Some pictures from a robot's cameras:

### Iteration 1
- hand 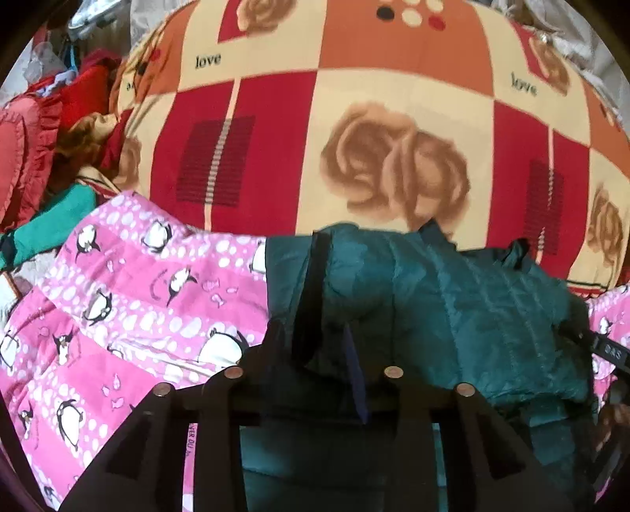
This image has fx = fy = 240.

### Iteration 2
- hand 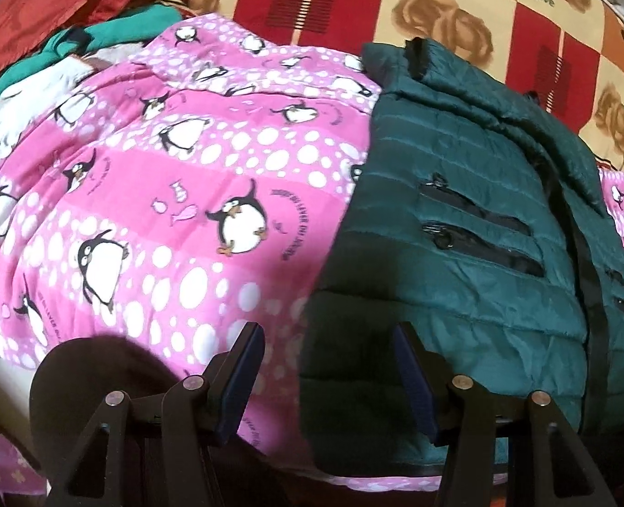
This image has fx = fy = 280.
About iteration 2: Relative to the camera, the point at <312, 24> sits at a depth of thirty-eight centimetres.

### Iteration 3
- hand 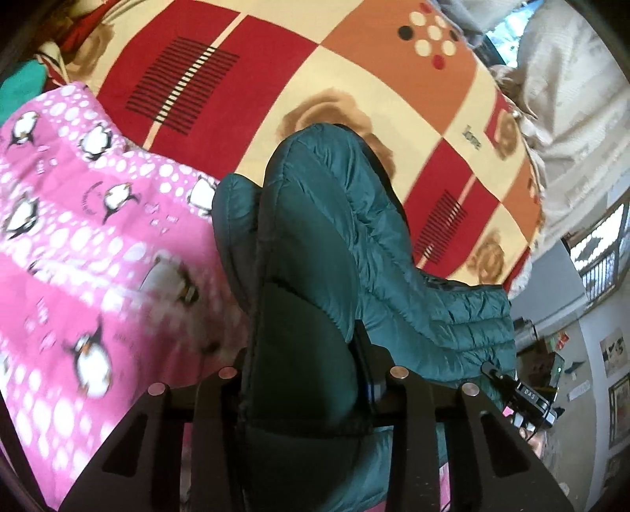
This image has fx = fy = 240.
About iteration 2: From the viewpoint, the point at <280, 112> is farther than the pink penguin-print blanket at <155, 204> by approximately seven centimetres.
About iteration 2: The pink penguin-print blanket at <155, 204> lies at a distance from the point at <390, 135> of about twenty centimetres.
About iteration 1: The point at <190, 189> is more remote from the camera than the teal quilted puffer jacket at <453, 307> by sixteen centimetres.
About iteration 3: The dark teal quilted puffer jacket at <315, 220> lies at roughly eleven centimetres from the camera.
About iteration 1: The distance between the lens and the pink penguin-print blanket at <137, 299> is twenty-two centimetres.
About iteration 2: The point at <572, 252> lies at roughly eighteen centimetres from the camera.
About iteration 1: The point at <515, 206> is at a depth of twenty-five centimetres.
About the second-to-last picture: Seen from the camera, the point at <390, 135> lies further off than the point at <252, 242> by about four centimetres.
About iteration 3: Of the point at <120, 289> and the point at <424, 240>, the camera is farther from the point at <424, 240>.
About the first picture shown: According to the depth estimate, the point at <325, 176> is twenty-nine centimetres from the camera.
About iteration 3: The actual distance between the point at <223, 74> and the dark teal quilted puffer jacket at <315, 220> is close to thirty centimetres.
